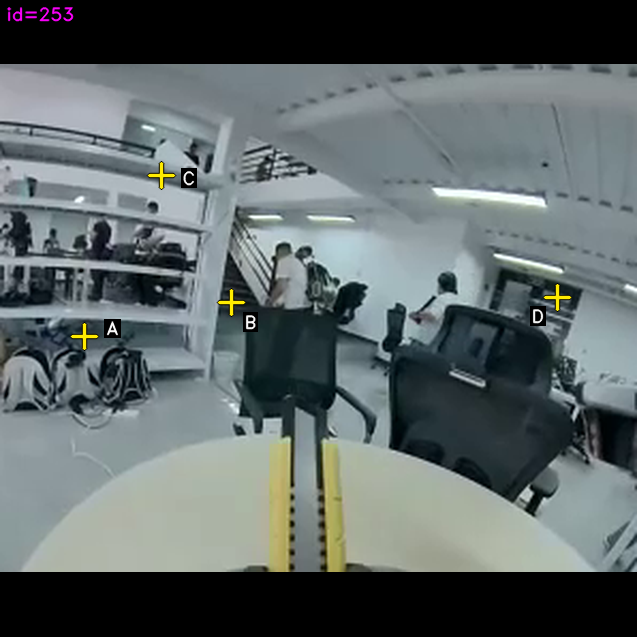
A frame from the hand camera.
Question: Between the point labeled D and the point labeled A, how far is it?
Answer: about 6.63 m

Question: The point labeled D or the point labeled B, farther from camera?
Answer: the point labeled B

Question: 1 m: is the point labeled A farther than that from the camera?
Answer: yes

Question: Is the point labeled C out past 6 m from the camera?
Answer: no

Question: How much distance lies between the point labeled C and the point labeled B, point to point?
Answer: about 3.78 m

